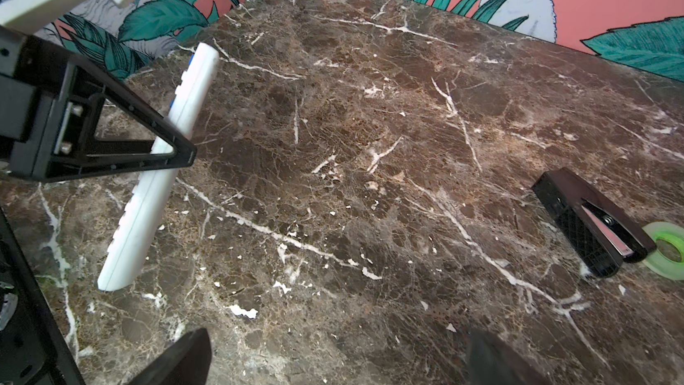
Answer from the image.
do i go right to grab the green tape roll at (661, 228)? yes
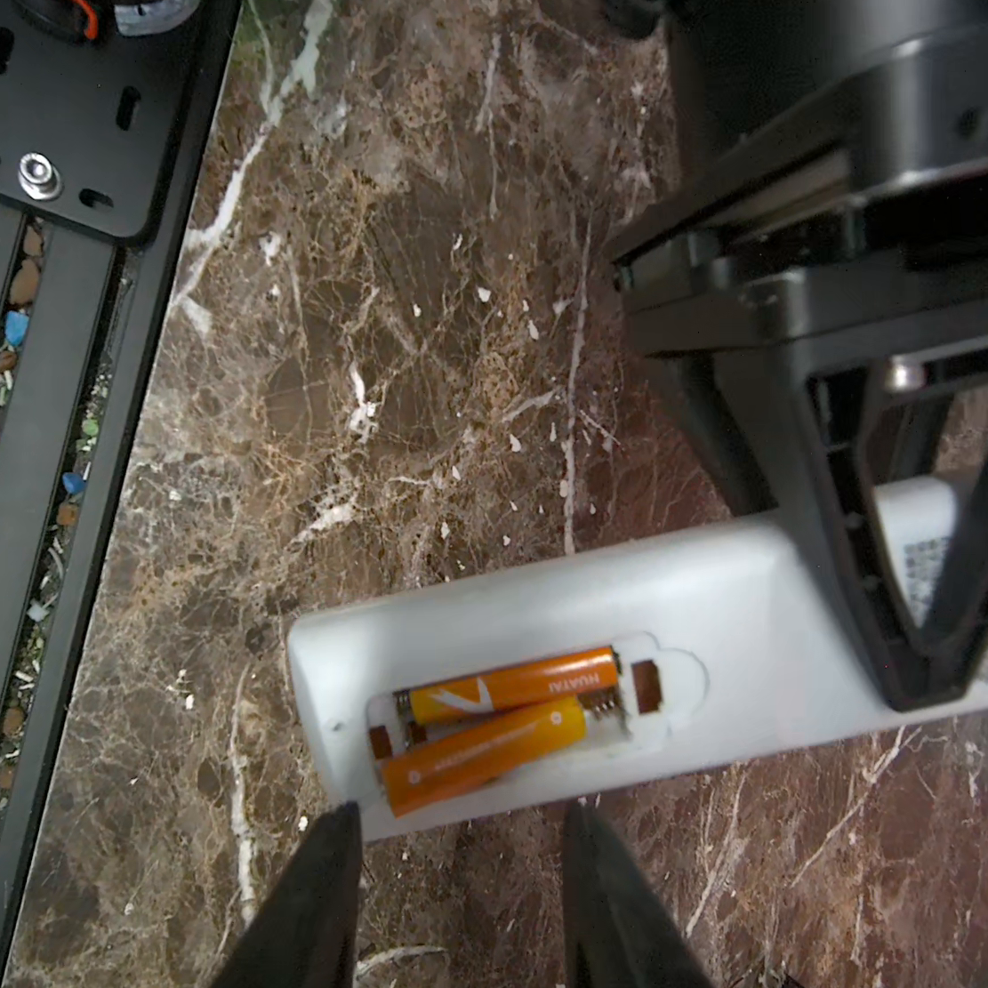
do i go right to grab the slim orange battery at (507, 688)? yes
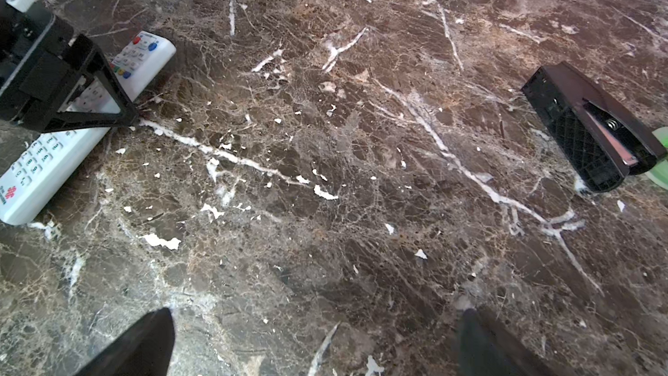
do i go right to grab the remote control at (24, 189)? no
